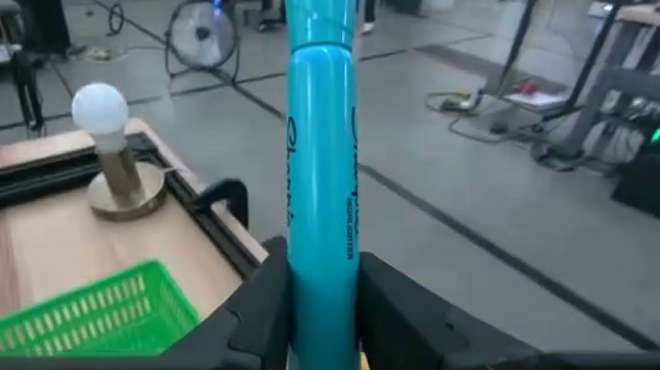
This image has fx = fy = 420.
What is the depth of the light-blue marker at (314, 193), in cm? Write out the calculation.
Actual span ≈ 1.6 cm
Edge pixels: (287, 193), (356, 193)
Apparent span = 356 - 287 = 69 px
Depth = focal length × actual span / apparent span = 420 × 1.6 / 69 = 9.7 cm
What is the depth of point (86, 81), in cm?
320.0
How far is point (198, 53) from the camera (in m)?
3.231
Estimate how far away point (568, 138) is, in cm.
251.6
